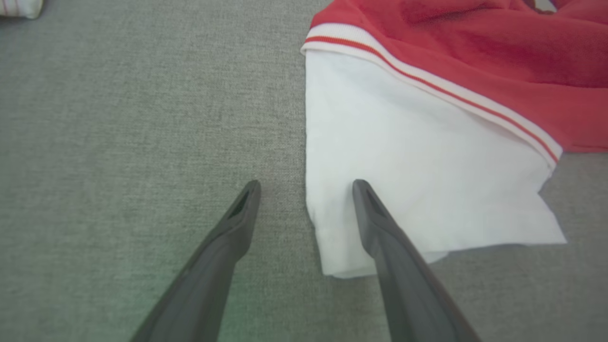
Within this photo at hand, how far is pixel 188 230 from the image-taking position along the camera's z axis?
0.313 ft

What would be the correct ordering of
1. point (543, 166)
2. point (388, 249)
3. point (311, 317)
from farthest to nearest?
point (543, 166) → point (311, 317) → point (388, 249)

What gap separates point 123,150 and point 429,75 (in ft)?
0.544

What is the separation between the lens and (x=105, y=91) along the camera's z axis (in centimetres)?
10.9

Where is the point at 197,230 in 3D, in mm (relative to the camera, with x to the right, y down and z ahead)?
(-45, 21, 96)

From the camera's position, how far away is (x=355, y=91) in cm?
12.9

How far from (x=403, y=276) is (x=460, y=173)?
0.083 metres

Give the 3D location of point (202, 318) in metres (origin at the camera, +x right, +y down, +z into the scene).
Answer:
(-0.026, 0.035, 0.057)

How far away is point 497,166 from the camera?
12.2 centimetres

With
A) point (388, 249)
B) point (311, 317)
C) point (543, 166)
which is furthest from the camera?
point (543, 166)

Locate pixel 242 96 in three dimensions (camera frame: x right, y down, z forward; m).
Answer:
(-0.032, -0.044, 0.118)

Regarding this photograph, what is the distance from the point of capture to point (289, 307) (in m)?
0.094

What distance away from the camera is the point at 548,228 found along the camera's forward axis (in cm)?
11.2

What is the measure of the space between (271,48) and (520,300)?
18.8cm

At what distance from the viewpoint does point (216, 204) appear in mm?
100

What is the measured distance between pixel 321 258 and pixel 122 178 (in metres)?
0.093

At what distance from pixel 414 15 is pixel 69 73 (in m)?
0.197

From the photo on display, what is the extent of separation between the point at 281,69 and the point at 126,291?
0.128m

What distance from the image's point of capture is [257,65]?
12.7 cm

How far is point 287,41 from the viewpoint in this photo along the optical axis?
0.137 m

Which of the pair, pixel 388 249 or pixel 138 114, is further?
pixel 138 114
